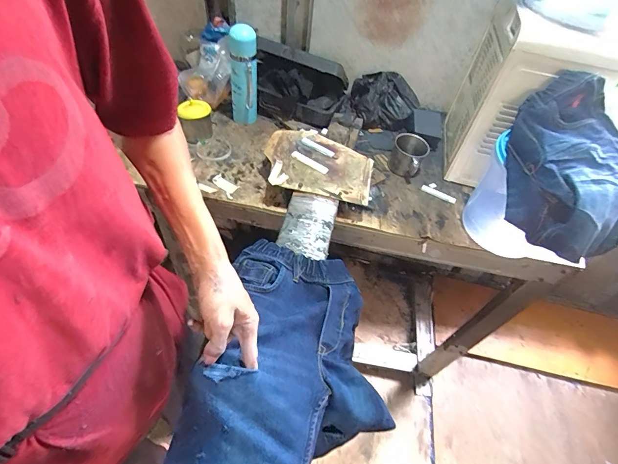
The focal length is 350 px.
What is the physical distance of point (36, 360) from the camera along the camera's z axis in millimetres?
238

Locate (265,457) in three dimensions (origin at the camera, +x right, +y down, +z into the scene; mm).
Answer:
(-53, 276, 423)

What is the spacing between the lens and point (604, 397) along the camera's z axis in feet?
4.740

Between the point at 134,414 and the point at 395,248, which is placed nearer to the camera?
the point at 134,414

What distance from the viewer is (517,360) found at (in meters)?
1.473

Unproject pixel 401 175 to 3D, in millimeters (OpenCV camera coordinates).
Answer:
(227, -139, 854)

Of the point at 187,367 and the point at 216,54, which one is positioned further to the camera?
the point at 216,54

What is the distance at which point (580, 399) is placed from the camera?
1.431 metres

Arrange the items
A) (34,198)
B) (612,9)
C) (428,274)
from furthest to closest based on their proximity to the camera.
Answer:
1. (428,274)
2. (612,9)
3. (34,198)

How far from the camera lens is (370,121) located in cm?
94.7

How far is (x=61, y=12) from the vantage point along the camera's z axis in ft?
0.795

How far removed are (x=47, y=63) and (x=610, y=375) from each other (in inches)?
81.67

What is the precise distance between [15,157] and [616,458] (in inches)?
77.31

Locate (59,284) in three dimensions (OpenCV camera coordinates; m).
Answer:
(-0.174, 0.037, 0.241)

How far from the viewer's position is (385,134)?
95.2cm

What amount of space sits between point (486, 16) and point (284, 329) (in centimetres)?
88.0

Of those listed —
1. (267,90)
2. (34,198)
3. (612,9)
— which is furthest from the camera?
(267,90)

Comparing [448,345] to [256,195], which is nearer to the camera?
[256,195]

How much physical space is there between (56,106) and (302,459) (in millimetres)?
454

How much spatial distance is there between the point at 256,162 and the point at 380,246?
1.167 ft

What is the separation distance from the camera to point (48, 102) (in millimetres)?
219

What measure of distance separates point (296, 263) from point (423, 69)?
758 mm

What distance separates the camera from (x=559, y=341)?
1542mm
